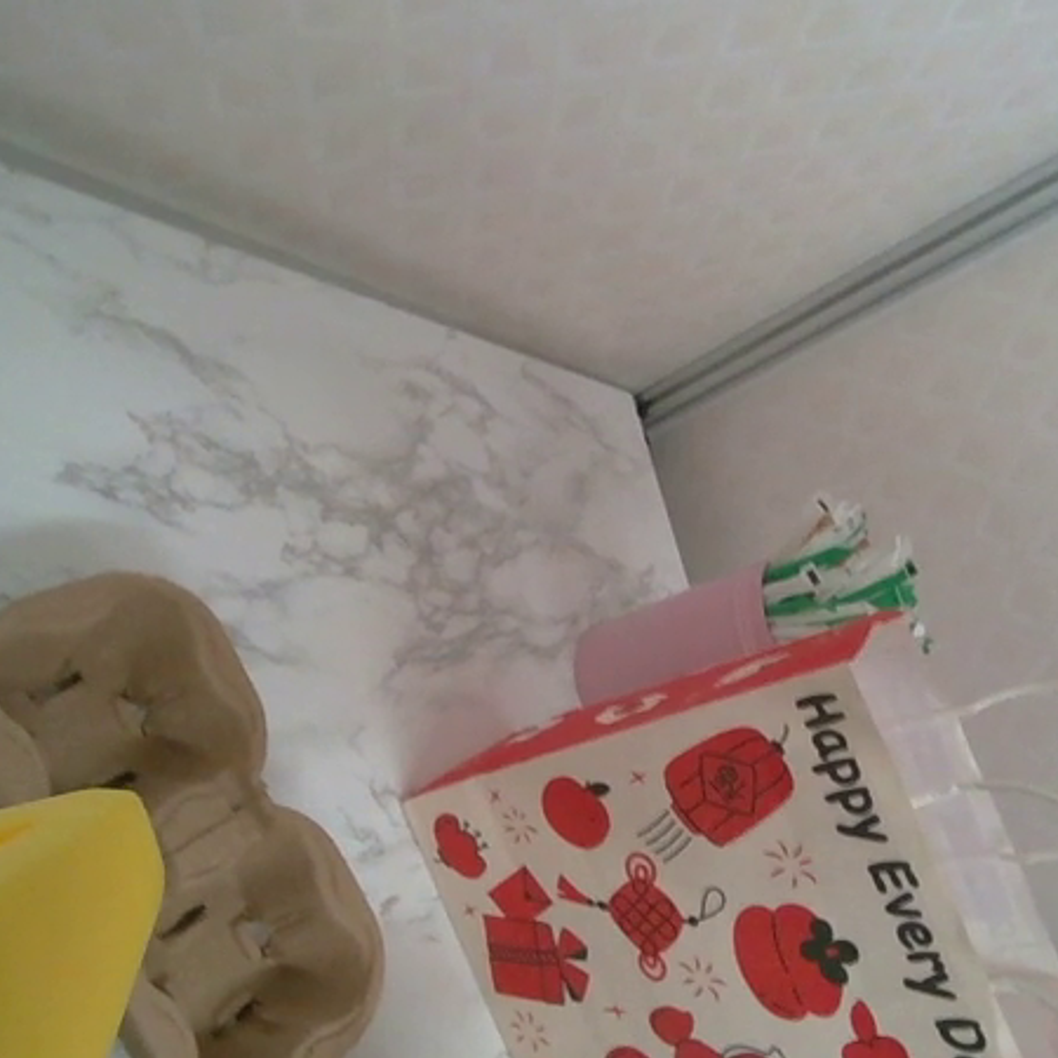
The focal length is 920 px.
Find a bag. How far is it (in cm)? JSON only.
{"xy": [732, 887], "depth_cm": 41.2}
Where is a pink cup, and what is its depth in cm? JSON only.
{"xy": [711, 624], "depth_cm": 61.1}
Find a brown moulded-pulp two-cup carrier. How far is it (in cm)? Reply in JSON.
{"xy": [104, 680], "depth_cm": 38.3}
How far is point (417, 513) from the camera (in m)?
0.599
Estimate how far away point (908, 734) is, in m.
0.389
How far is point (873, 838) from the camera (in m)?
0.376
